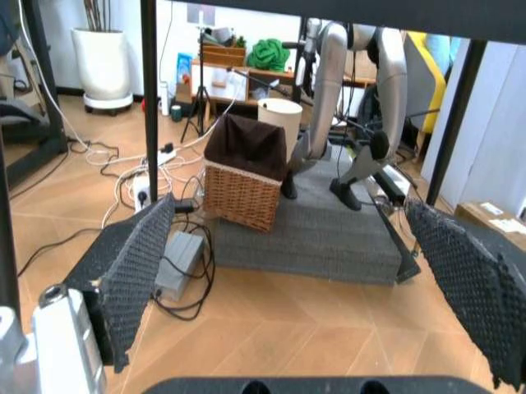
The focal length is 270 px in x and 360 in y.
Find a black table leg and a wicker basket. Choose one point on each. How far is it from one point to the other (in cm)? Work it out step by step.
Black table leg: at (150, 44), depth ≈ 89.8 cm
Wicker basket: at (240, 196), depth ≈ 105.7 cm
Offset in the image plane ≈ 48.5 cm
Depth offset = 105.7 - 89.8 = 15.9 cm
Total distance = sqrt(offset in the image plane^2 + depth offset^2) = sqrt(48.5^2 + 15.9^2) = 51.0 cm
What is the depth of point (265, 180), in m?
1.016
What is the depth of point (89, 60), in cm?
207.7
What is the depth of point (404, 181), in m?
1.719
